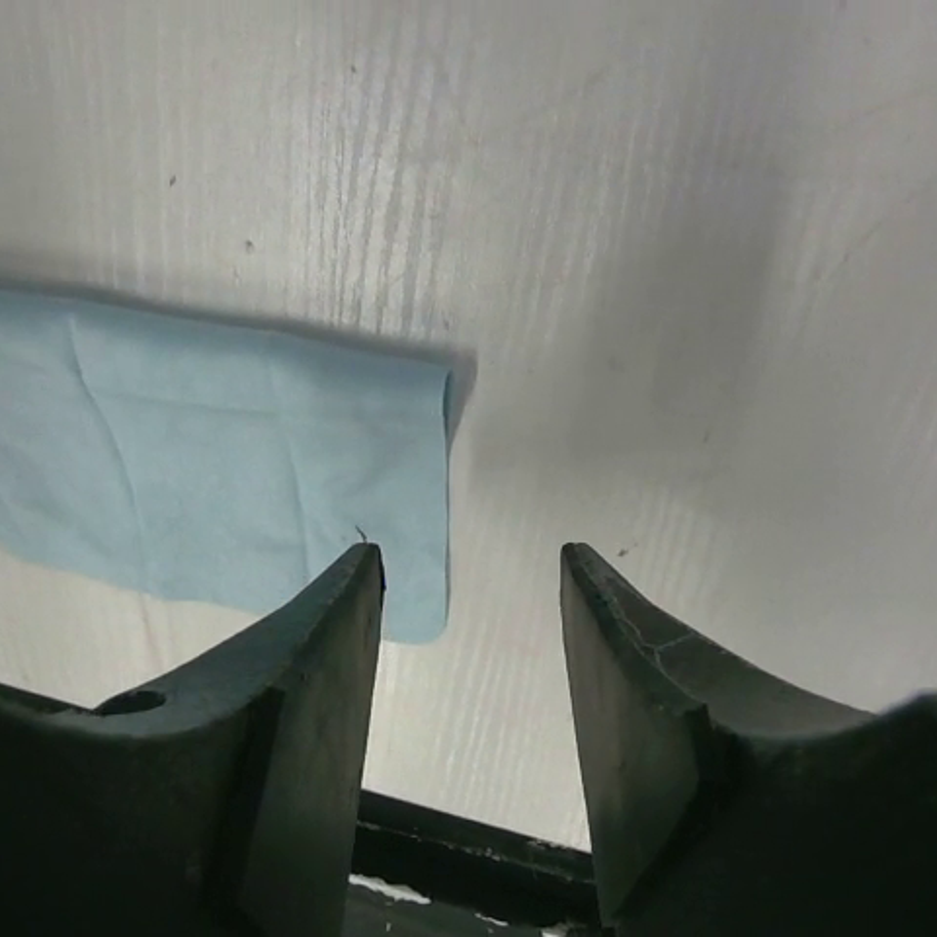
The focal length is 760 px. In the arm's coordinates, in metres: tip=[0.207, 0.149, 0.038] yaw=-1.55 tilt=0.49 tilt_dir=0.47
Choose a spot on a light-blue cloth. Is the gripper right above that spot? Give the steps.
Light-blue cloth: at (164, 457)
Going straight down, the gripper lands at: (501, 486)
Gap right in the image ≈ -0.087 m
Gap up in the image ≈ -0.002 m
Image right, in the arm's axes = (cos(yaw), sin(yaw)) = (cos(-1.55), sin(-1.55)) = (0.021, -1.000)
Image up, in the arm's axes = (-sin(yaw), cos(yaw)) = (1.000, 0.021)
Move = gap right × image right + gap up × image up = -0.087 × (0.021, -1.000) + (-0.002) × (1.000, 0.021) = (-0.004, 0.087) m
Goal = tip + move = (0.207, 0.149) + (-0.004, 0.087) = (0.203, 0.236) m
Distance to move = √((-0.004)² + 0.087²) = 0.087 m
Lined up (within 0.02 m)? 0.087 ≥ 0.02, so no
